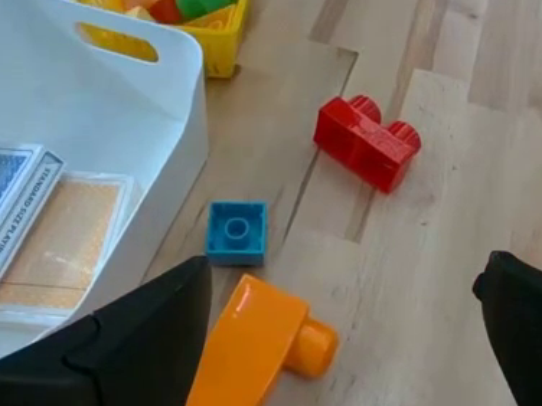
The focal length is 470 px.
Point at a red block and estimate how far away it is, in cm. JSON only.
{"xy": [365, 144], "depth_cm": 28.4}
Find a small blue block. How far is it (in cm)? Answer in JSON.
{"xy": [235, 232], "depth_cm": 26.8}
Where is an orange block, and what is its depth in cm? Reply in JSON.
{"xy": [257, 350], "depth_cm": 22.1}
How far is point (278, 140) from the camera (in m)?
0.320
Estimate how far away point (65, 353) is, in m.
0.062
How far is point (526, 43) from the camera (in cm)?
37.2
